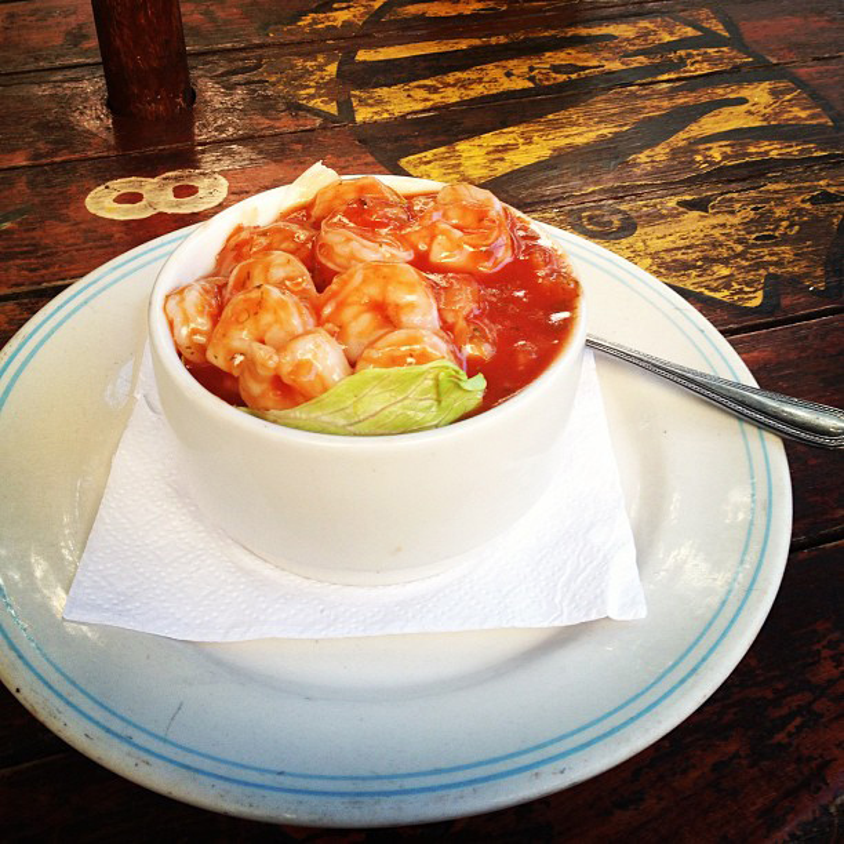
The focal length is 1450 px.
Give the 3D distance separating the white paper napkin at column 272, row 601 and the lettuce leaf garnish at column 386, row 402. (Unit: cm) Round it.
=> 7
From where this photo was taken, how far away is the lettuce leaf garnish at column 386, row 402? (Unit: cm) Round it.
=> 39
Give me the depth of the white ceramic bowl at column 356, row 475. (Unit: cm) Round it.
=> 38
Under 22 centimetres from the camera, the white paper napkin at column 272, row 601? (Y/N)
=> N.
If I'm looking through this camera, how far away is the bowl of shrimp ceviche at column 368, row 371? (Unit: cm) Round it.
=> 39
Could you estimate how far the cooked shrimp at column 377, row 304 is from the camera? (Unit: cm) Round it.
=> 41
How far from the bowl of shrimp ceviche at column 368, row 371 is the cooked shrimp at column 377, row 304? (Unit: cm) Round it.
=> 3
